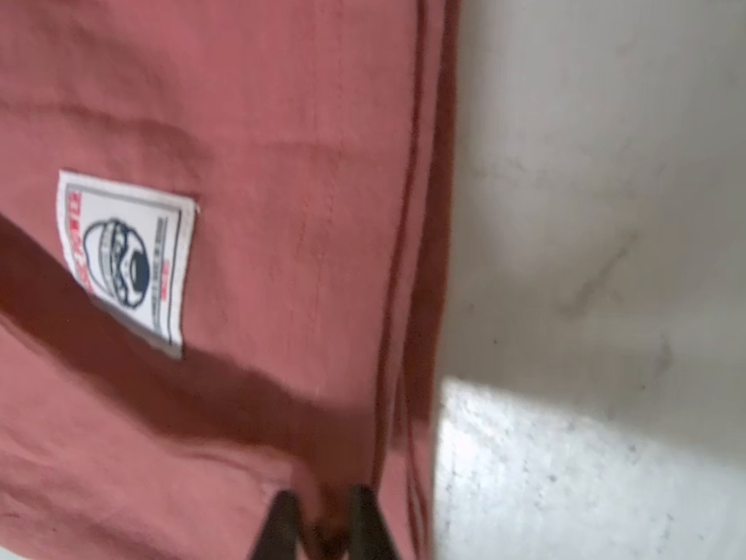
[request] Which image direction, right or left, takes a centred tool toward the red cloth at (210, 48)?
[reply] Left
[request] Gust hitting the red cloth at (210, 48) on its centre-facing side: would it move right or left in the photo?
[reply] Left
